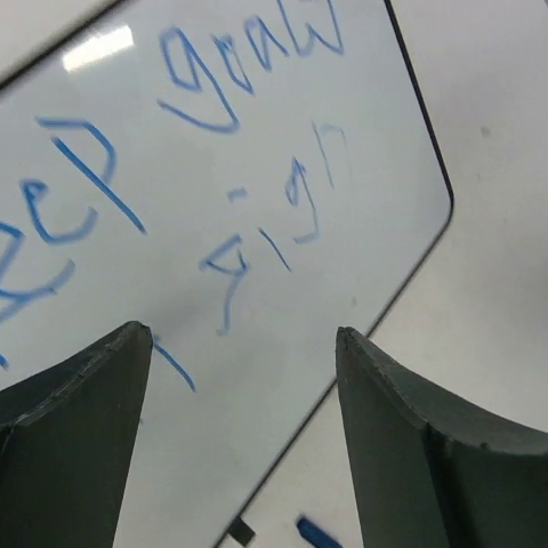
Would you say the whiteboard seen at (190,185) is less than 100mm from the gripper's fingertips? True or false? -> False.
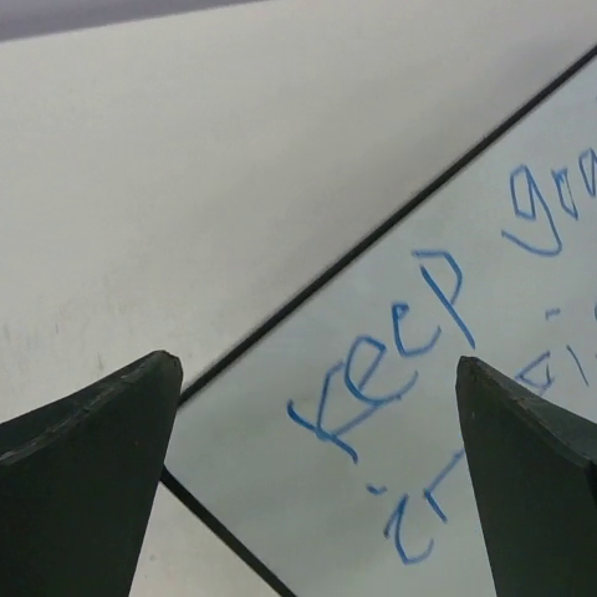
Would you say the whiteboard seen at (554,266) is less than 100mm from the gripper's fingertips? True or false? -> False.
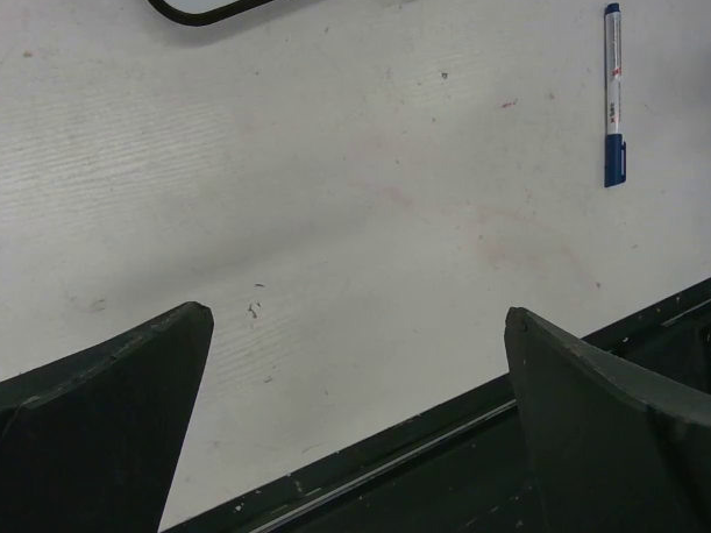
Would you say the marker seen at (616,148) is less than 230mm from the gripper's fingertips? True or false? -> False.
